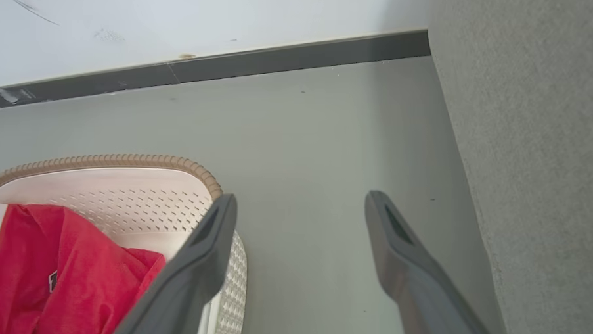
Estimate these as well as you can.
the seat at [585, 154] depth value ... 14.3 cm
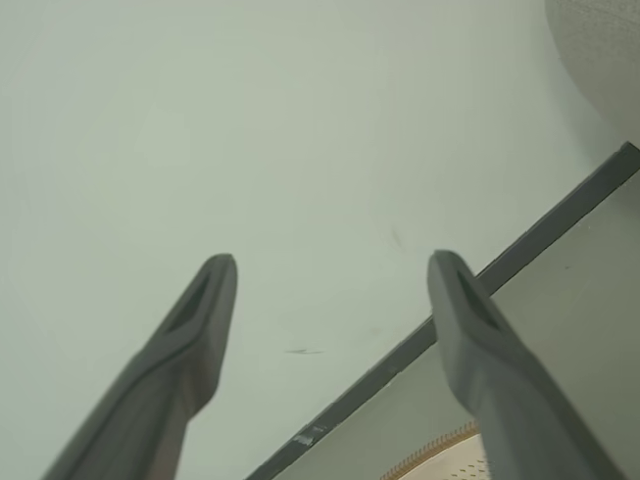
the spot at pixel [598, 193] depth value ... 63.4 cm
